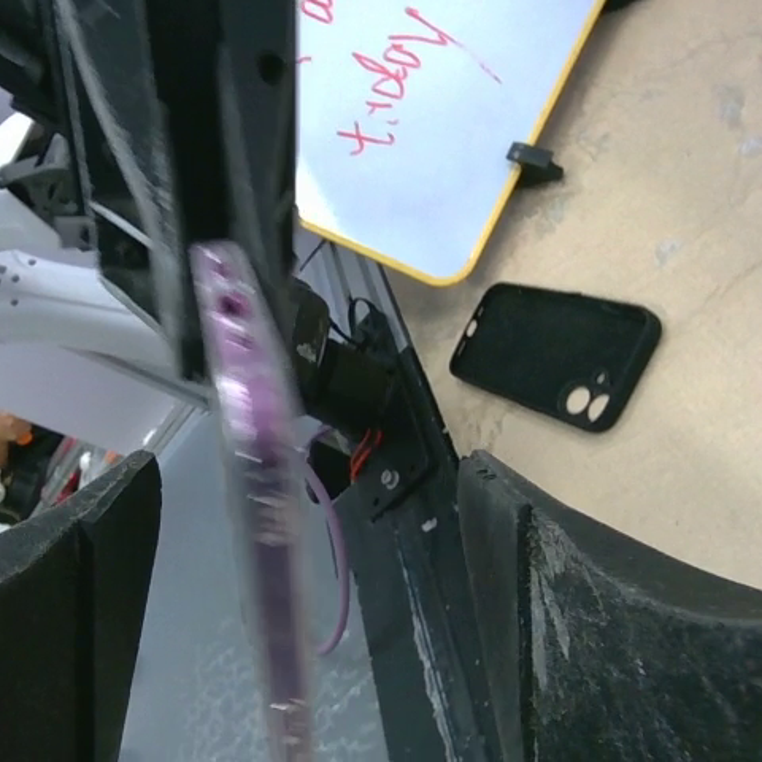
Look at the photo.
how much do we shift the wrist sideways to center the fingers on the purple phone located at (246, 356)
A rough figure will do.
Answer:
Approximately 10 millimetres to the left.
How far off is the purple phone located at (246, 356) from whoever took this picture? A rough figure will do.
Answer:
Approximately 115 millimetres.
